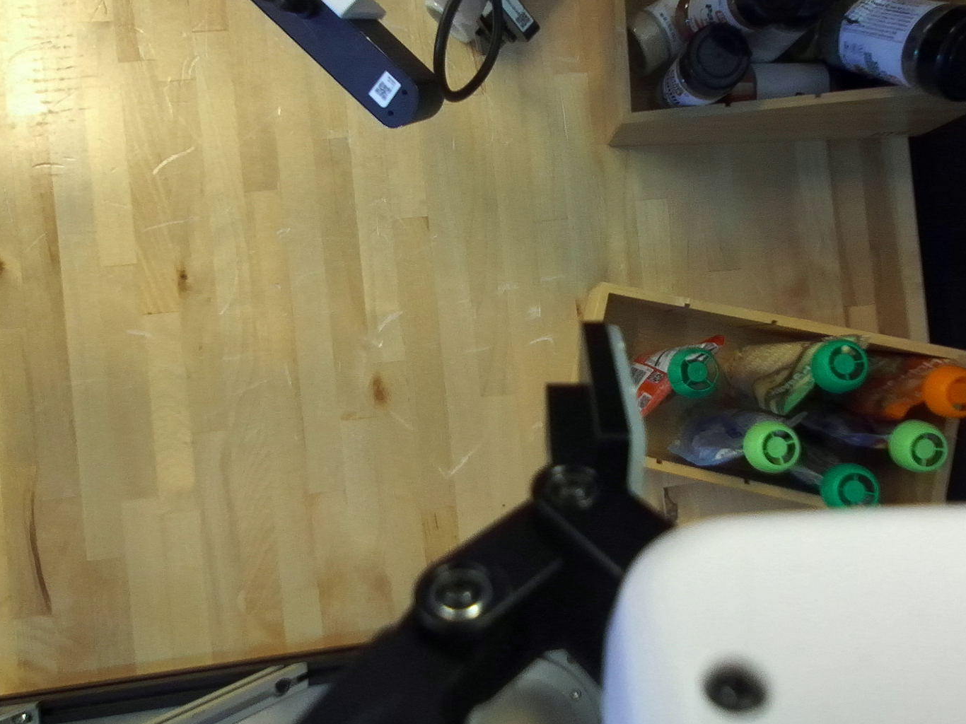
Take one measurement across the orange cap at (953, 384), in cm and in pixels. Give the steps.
Physical size ≈ 3.2 cm
Endpoints: (953, 365), (953, 418)
Size in pixels = 418 - 365 = 53 px
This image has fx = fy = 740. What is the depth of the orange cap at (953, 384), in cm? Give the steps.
Distance = focal length * physical size / size in pixels = 740 * 3.2 / 53 = 44.7 cm
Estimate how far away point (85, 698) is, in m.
0.557
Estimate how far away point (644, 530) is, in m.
0.103
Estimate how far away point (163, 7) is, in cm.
58.1
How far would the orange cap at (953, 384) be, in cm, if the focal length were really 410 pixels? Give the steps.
Distance = focal length * physical size / size in pixels = 410 * 3.2 / 53 = 24.8 cm
